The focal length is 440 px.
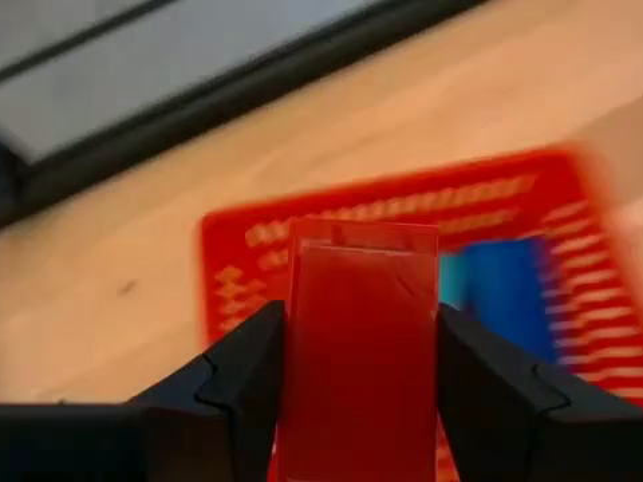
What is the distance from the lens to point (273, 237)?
187mm

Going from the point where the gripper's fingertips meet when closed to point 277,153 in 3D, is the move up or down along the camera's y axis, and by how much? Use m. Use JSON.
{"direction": "up", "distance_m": 0.070}

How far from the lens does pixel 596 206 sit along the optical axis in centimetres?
16.2

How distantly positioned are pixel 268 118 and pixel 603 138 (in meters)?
0.186

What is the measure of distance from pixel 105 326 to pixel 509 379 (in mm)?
210

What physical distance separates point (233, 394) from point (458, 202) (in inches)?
5.88

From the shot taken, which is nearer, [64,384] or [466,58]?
[64,384]

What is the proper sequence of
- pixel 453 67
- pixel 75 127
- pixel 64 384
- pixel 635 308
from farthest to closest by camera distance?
pixel 75 127 → pixel 453 67 → pixel 64 384 → pixel 635 308

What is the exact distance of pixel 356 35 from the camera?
254 mm

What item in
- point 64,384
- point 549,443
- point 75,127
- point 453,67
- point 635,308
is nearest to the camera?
point 549,443

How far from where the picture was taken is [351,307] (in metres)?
0.093

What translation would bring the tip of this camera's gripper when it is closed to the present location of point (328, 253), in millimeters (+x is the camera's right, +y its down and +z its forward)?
(-6, -17, -13)

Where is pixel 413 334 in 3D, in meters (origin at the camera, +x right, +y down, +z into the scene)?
(0.019, 0.020, 0.092)

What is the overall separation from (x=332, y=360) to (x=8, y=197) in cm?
22.6

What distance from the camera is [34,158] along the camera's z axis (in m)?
0.245

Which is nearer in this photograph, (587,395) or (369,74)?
(587,395)

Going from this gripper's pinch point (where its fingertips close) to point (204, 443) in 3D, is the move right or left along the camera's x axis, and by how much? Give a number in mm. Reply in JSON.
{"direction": "left", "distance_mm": 22}

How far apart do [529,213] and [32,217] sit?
0.264 meters

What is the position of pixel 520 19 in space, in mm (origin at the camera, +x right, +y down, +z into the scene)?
(122, -136, 268)

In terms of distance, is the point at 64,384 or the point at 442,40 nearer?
the point at 64,384

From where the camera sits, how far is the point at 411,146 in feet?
0.797

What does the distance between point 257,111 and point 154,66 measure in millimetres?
1185

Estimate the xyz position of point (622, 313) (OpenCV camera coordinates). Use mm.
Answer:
(108, 26, 156)

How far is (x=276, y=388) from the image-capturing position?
0.292 ft

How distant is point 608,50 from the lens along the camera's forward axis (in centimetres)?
25.5

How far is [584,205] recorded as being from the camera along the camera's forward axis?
167 millimetres

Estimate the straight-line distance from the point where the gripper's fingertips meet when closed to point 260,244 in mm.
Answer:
88
